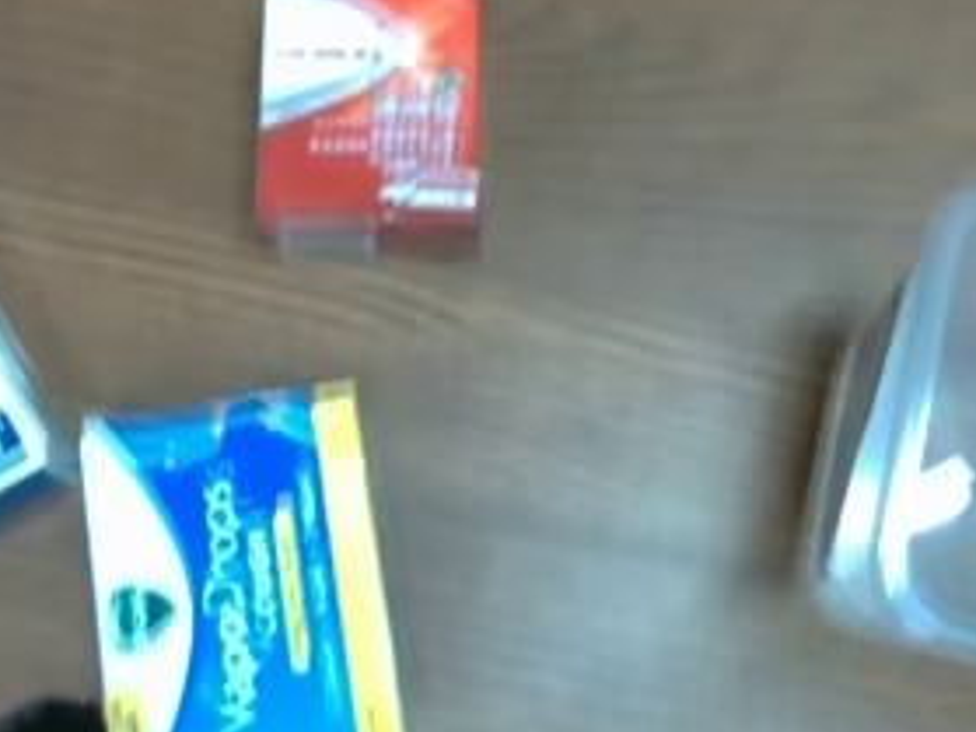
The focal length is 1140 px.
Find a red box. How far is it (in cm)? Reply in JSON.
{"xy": [372, 82], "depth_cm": 37.5}
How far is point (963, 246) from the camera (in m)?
0.33
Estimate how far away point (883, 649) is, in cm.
38.6
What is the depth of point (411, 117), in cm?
37.4
